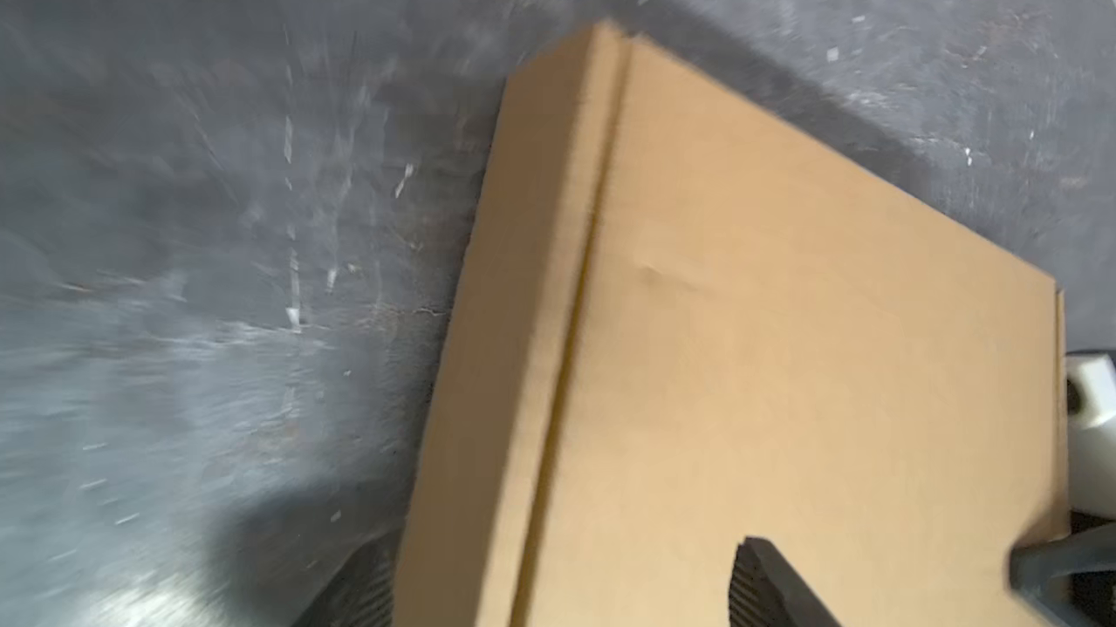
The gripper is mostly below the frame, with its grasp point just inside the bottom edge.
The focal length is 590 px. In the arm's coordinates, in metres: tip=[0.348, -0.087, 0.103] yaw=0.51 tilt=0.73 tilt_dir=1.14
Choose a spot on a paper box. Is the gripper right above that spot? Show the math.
Paper box: at (768, 338)
Spot straight below the gripper: (382, 423)
Error right in the picture ≈ 0.087 m
Error up in the picture ≈ 0.022 m
Picture right, in the arm's axes = (cos(yaw), sin(yaw)) = (cos(0.51), sin(0.51)) = (0.873, 0.488)
Picture up, in the arm's axes = (-sin(yaw), cos(yaw)) = (-0.488, 0.873)
Move = error right × picture right + error up × picture up = 0.087 × (0.873, 0.488) + 0.022 × (-0.488, 0.873) = (0.065, 0.062) m
New position = tip + move = (0.348, -0.087) + (0.065, 0.062) = (0.413, -0.025) m
Distance to move = √(0.065² + 0.062²) = 0.090 m
Lined up (within 0.02 m)? 0.090 ≥ 0.02, so no
